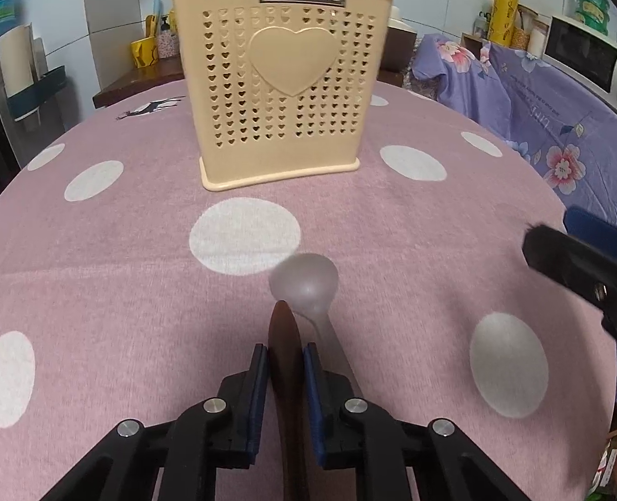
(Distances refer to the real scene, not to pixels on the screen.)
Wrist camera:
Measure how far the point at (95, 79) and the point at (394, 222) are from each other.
Around 83.2 centimetres.
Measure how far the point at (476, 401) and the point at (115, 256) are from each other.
Around 23.4 centimetres.
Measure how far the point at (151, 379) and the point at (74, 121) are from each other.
Around 88.8 centimetres.
